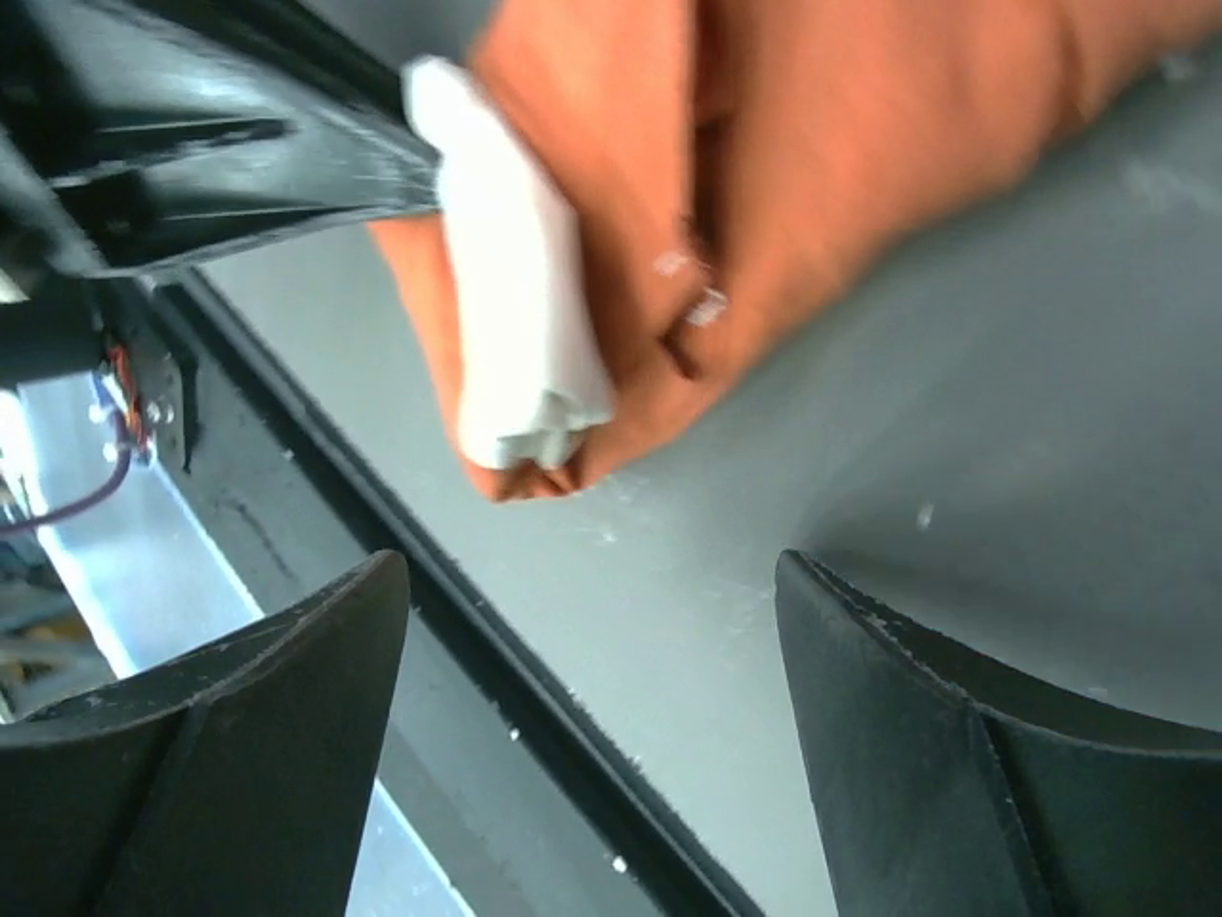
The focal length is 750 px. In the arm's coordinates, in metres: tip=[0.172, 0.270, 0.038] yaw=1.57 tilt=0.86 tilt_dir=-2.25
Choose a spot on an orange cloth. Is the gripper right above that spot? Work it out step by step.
Orange cloth: at (770, 142)
Where the gripper would land: (684, 517)
Error right in the picture ≈ 0.028 m
Error up in the picture ≈ 0.078 m
Picture right, in the arm's axes = (cos(yaw), sin(yaw)) = (cos(1.57), sin(1.57)) = (0.001, 1.000)
Picture up, in the arm's axes = (-sin(yaw), cos(yaw)) = (-1.000, 0.001)
Move = error right × picture right + error up × picture up = 0.028 × (0.001, 1.000) + 0.078 × (-1.000, 0.001) = (-0.078, 0.028) m
Goal = tip + move = (0.172, 0.270) + (-0.078, 0.028) = (0.094, 0.298) m
Length of the move = √((-0.078)² + 0.028²) = 0.083 m
Lined up (within 0.02 m)? 0.083 ≥ 0.02, so no
